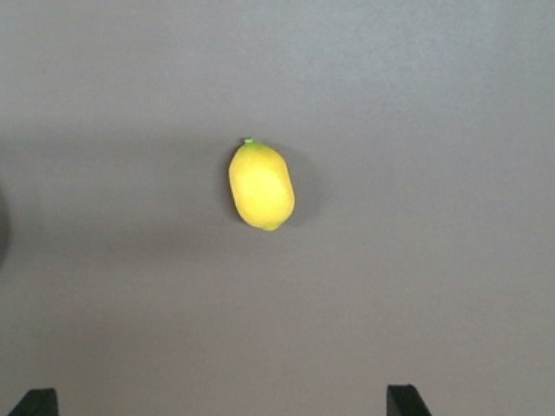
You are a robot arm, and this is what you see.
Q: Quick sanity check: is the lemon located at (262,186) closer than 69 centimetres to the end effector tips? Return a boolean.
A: True
